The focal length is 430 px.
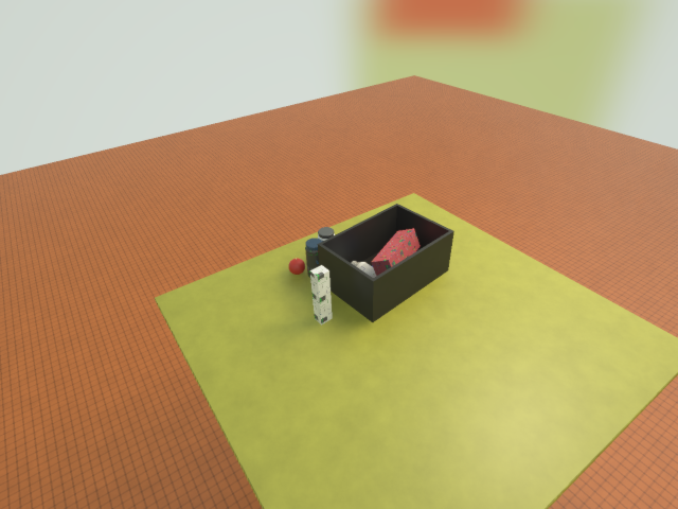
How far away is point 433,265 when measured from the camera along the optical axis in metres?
1.447

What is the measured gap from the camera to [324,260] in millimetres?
1412

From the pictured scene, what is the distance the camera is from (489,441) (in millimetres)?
1019

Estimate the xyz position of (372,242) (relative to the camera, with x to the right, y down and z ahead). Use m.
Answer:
(0.123, -0.045, 1.584)

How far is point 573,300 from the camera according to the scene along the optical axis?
1393 millimetres

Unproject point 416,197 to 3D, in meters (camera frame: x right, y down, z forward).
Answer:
(0.358, -0.261, 1.969)

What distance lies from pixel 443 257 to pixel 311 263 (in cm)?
45.1

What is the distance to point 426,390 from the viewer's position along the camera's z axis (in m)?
1.138

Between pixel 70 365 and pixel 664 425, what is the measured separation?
3029 millimetres

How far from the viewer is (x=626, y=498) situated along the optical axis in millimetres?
1730

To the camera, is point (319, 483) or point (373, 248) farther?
point (373, 248)

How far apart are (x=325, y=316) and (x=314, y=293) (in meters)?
0.097

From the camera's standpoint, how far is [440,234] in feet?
4.853

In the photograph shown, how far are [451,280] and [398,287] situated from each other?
247 millimetres

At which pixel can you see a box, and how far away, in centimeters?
[321,294], 127.4 centimeters

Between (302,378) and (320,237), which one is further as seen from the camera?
(320,237)

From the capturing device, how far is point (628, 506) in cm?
170.8

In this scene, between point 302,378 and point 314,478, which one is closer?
point 314,478
